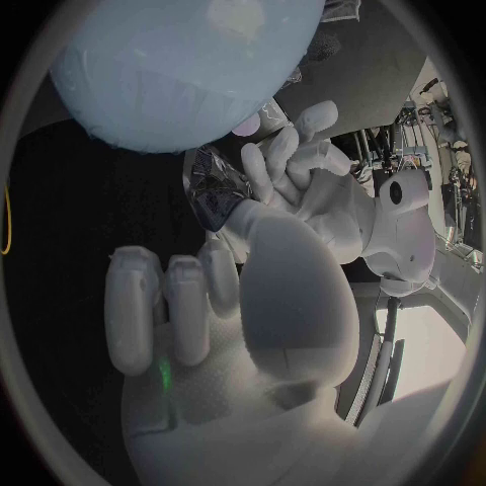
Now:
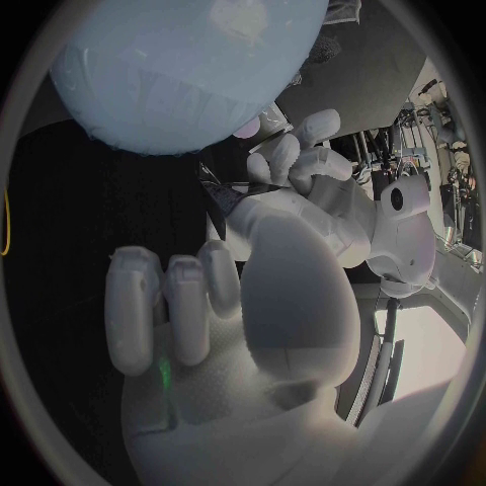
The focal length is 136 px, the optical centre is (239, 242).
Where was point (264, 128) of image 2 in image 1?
[265, 125]
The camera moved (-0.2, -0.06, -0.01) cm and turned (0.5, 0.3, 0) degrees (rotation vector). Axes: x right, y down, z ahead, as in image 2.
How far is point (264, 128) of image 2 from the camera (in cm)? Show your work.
In image 1: (265, 125)
Lens distortion: too large to triangulate
Depth by eye ~ 33.2 cm
